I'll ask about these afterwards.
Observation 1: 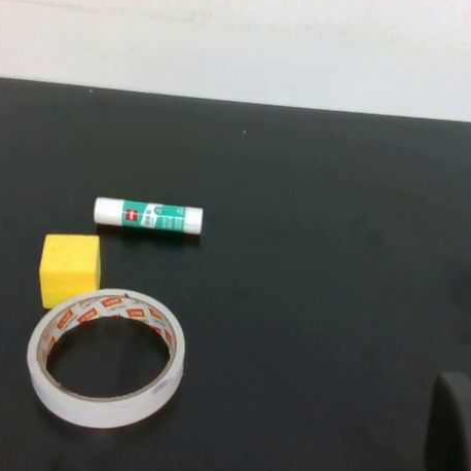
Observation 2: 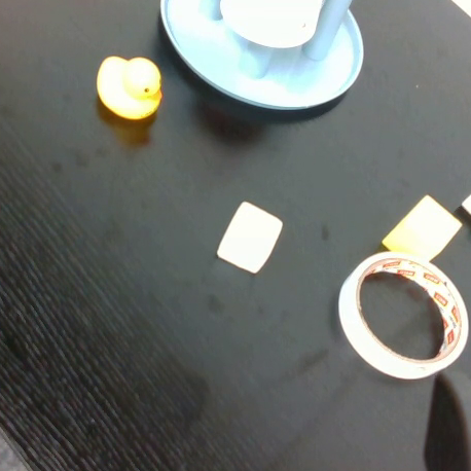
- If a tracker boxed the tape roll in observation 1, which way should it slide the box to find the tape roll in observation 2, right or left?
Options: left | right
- right
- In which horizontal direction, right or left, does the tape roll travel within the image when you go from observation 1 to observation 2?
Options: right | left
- right
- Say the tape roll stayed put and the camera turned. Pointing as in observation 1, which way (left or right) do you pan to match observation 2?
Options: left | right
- left
